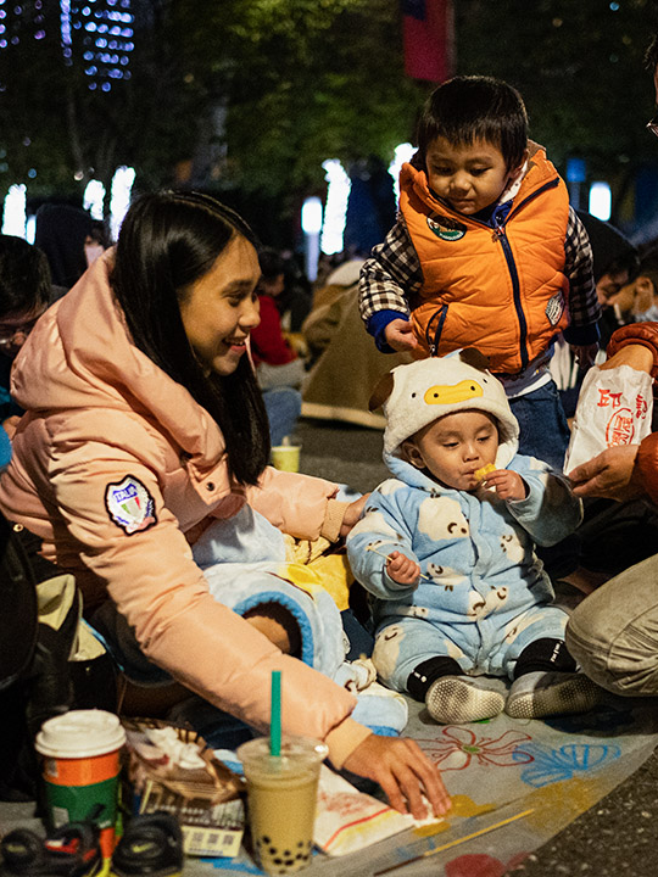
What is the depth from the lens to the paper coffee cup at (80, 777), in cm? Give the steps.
Edges: (114, 714), (106, 863)
True size across the line of sight ~ 28.0 cm
Size in the image = sqrt((114 - 106)**2 + (863 - 714)**2) = 149 px
Focal length ~ 1170 px
Depth = focal length * true size / size in the image = 1170 * 28.0 / 149 = 219.9 cm
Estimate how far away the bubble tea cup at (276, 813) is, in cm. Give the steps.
Edges: (284, 736), (284, 874)
True size across the line of sight ~ 26.5 cm
Size in the image = 874 - 736 = 138 px
Depth = focal length * true size / size in the image = 1170 * 26.5 / 138 = 224.7 cm
